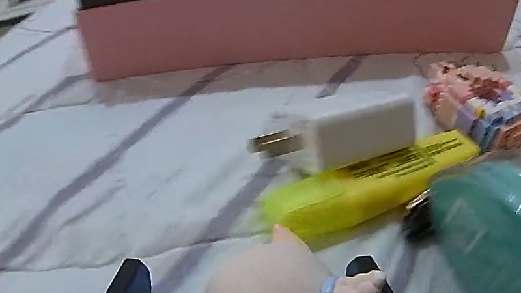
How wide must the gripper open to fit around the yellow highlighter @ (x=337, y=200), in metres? Roughly 0.02 metres.
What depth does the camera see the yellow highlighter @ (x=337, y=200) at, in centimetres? Roughly 14 centimetres.
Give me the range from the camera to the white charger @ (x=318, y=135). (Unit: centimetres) Roughly 14 centimetres.
